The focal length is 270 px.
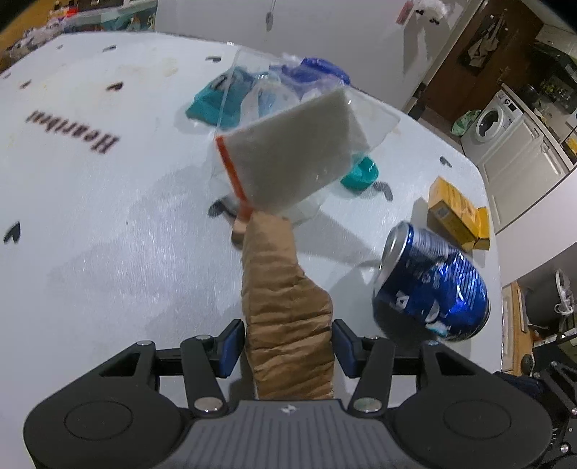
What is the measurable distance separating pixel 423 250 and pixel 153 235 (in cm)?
20.6

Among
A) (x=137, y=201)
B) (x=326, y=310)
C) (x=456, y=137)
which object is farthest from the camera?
(x=456, y=137)

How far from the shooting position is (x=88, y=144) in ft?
0.699

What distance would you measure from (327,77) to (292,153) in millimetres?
203

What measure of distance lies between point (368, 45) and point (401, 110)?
28.3 centimetres

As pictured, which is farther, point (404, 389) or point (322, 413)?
point (404, 389)

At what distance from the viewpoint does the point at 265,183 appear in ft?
0.600

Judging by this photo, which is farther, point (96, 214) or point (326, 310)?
point (96, 214)

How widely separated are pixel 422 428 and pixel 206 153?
268 mm

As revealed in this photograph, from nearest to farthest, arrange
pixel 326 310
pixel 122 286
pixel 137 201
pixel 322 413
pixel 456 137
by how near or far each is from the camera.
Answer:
pixel 322 413 → pixel 326 310 → pixel 122 286 → pixel 137 201 → pixel 456 137

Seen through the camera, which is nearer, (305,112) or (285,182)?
(305,112)

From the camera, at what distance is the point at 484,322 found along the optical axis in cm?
17.6

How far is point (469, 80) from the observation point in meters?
1.830

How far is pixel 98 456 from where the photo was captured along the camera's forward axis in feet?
0.112

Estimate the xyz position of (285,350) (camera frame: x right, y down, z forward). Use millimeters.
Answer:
(-1, 43, 128)

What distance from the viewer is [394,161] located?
0.321 meters

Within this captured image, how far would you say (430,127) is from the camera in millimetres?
2137

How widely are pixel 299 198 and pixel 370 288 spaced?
3.80 inches

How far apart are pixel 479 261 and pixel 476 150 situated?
2.493 m

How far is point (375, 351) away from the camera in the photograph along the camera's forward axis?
0.092 m

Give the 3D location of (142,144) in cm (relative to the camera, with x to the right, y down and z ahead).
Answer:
(-15.0, -12.3, 23.0)

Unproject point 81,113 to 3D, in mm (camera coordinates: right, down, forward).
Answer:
(-267, -195, 230)

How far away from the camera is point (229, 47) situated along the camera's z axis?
380 millimetres
